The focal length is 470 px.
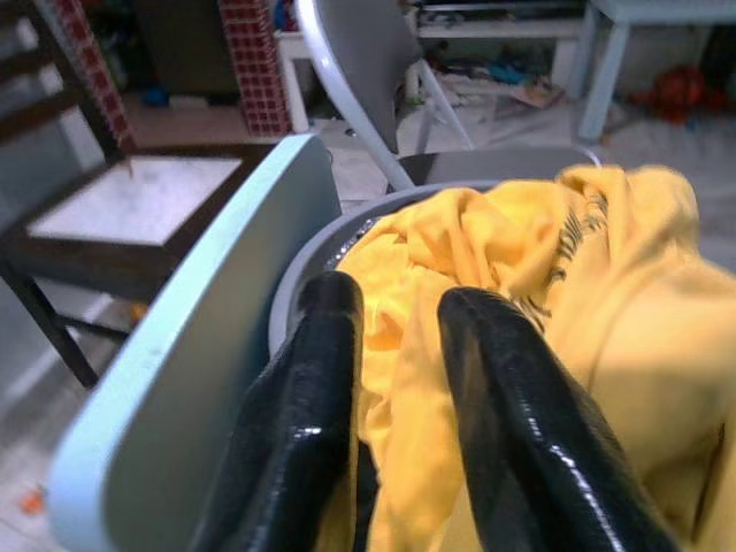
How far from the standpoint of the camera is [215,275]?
0.30 meters

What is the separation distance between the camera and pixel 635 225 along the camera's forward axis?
27.6 centimetres

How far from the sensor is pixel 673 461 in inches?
6.67

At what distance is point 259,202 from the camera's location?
0.36 meters

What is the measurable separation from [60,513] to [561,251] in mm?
276

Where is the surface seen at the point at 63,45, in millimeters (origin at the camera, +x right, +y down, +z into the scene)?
(-601, -451, 916)

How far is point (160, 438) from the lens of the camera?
9.44 inches

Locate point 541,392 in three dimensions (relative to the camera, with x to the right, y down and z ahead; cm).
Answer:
(2.3, 1.6, 6.2)

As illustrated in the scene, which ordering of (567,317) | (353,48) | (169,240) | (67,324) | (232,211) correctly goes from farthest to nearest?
(67,324)
(169,240)
(353,48)
(232,211)
(567,317)

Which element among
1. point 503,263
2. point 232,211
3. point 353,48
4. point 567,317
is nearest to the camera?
point 567,317

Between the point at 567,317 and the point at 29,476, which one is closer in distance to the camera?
the point at 567,317

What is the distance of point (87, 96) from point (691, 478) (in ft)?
3.71

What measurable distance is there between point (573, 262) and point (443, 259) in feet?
0.25

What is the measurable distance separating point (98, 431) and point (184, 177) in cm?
75.6

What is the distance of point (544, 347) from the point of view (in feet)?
0.23

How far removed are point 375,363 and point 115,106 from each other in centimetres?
113.4

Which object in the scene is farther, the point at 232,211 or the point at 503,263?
the point at 232,211

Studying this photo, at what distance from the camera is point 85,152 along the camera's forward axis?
106.3cm

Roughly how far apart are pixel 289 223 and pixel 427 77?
2.002 ft

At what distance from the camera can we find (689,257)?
256 millimetres

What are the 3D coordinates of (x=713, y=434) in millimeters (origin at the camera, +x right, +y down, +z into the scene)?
(129, 60, 173)

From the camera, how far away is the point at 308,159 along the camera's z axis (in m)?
0.45

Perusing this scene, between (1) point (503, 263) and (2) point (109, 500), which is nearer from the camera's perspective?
(2) point (109, 500)
